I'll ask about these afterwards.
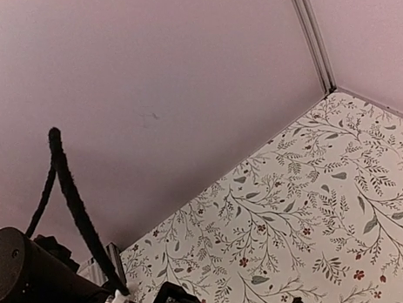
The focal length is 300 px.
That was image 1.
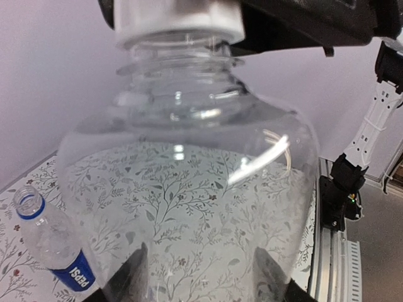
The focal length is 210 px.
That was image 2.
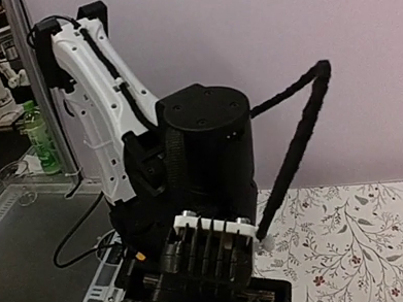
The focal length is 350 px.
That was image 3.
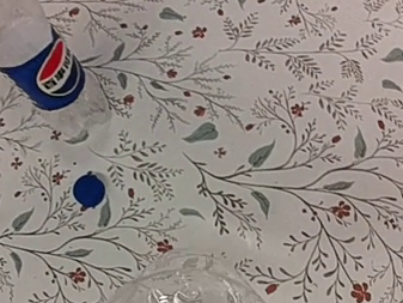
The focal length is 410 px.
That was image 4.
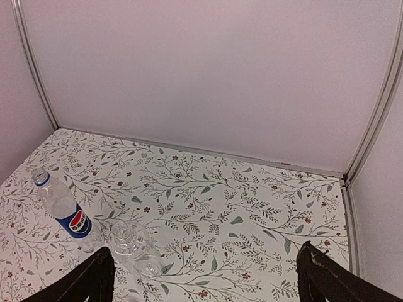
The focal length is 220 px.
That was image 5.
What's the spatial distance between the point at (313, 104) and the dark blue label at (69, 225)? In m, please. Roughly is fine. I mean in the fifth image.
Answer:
0.60
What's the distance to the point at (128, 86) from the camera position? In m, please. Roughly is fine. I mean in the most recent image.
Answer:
0.61
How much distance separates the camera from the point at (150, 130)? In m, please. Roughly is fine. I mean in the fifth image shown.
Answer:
0.70
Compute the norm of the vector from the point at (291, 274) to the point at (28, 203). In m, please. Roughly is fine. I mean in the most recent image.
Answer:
0.74
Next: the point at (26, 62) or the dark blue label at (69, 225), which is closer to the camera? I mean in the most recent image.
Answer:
dark blue label at (69, 225)
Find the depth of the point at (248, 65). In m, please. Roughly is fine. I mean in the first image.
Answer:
0.68
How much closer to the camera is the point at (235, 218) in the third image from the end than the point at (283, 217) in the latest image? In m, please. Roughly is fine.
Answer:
0.22
